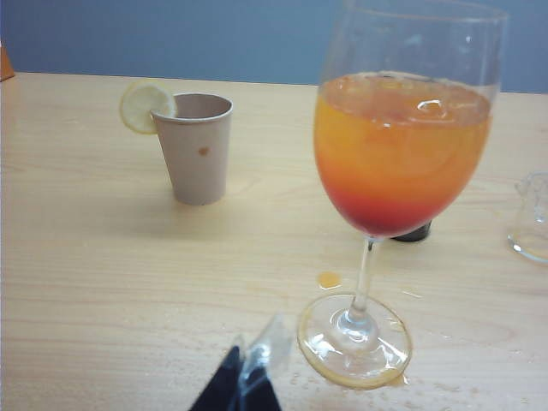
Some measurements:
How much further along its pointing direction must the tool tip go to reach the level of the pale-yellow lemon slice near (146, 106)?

27.2 centimetres from the fingertips.

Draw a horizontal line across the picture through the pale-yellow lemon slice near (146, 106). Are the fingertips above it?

No.

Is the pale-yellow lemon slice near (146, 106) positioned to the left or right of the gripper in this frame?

Left.

